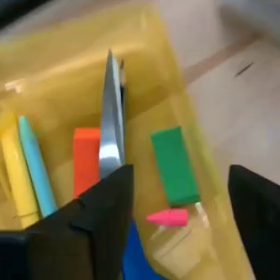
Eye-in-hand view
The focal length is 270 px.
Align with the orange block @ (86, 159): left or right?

Easy: left.

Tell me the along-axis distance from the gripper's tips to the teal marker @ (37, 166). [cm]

That'd be 4.5 cm.

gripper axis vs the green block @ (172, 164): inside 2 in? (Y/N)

Y

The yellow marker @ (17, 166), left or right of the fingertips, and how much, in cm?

Looks like 9.4 cm to the left.

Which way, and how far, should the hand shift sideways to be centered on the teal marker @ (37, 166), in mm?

That's 83 mm to the left.

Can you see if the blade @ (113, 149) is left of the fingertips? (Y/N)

Y

